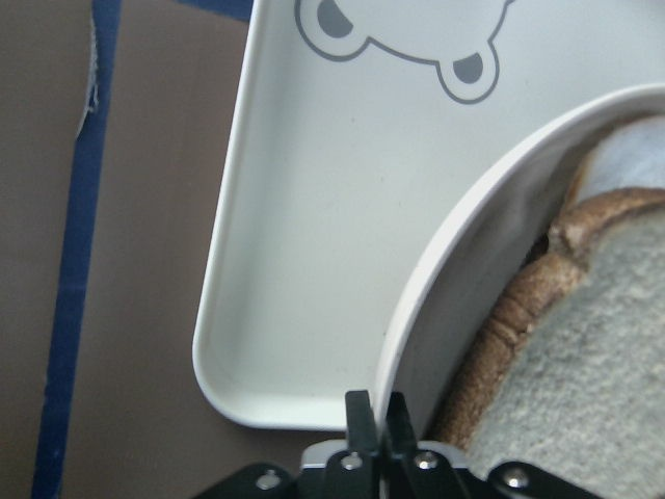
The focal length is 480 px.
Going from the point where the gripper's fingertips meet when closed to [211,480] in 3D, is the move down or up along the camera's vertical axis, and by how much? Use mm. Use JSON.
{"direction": "down", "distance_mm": 39}

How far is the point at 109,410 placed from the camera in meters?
0.188

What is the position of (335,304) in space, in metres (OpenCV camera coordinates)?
(0.000, 0.023, 0.211)

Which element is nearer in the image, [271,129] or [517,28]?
[271,129]

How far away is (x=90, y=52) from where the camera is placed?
174mm

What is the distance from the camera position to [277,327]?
0.668 ft

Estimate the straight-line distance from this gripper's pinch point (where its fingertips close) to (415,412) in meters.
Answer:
0.022

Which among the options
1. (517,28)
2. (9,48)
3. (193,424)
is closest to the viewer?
(9,48)

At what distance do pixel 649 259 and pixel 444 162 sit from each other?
0.090 metres

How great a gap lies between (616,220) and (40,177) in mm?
204

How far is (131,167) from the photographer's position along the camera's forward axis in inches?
7.15

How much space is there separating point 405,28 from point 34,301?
0.600 ft

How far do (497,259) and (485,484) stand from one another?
8.9 centimetres

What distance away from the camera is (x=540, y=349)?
172mm

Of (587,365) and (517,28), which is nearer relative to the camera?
(587,365)

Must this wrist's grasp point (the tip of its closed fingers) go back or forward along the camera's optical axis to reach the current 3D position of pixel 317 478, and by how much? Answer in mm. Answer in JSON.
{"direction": "back", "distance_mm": 47}

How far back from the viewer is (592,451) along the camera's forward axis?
185mm

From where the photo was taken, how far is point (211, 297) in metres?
0.192

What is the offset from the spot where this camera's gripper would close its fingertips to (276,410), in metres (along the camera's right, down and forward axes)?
(-0.037, 0.010, 0.045)

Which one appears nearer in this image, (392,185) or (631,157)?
(631,157)

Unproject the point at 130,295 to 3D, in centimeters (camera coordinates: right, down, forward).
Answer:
(-7.9, 1.7, 18.6)

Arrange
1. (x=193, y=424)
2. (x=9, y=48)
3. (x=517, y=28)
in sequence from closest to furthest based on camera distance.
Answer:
(x=9, y=48) → (x=193, y=424) → (x=517, y=28)

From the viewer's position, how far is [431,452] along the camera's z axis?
0.116 meters

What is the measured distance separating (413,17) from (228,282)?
0.447 feet

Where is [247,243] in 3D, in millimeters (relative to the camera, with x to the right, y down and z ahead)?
(-35, -3, 195)

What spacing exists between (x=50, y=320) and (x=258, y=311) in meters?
0.077

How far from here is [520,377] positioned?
0.173 m
